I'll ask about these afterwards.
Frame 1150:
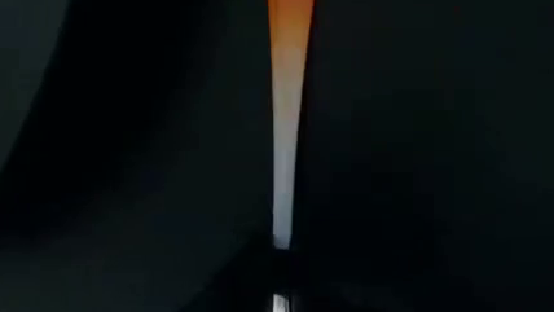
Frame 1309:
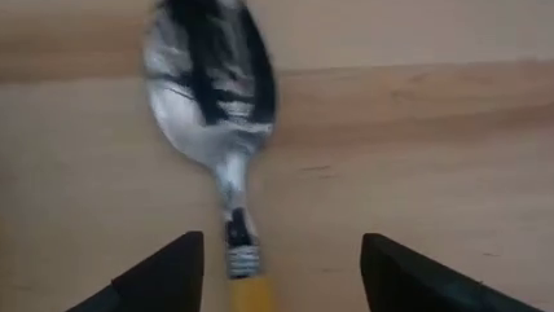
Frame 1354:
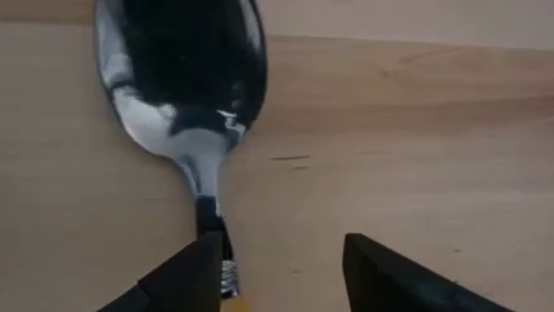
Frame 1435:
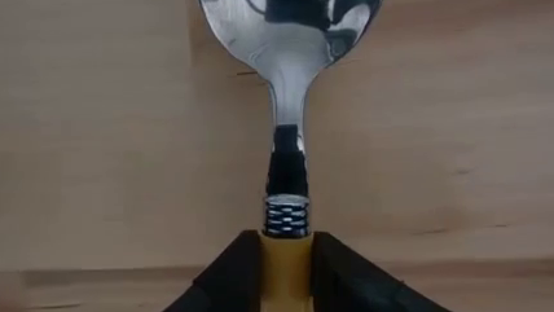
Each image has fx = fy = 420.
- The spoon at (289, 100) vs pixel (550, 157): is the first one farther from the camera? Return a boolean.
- False
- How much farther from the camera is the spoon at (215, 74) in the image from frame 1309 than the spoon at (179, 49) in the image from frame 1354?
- 0.032 m.
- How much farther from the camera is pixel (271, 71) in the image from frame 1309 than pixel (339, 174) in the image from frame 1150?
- 0.036 m.
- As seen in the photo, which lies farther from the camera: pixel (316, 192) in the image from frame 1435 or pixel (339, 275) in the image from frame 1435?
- Pixel (316, 192) in the image from frame 1435.
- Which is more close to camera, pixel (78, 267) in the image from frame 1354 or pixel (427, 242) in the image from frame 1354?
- Pixel (78, 267) in the image from frame 1354.
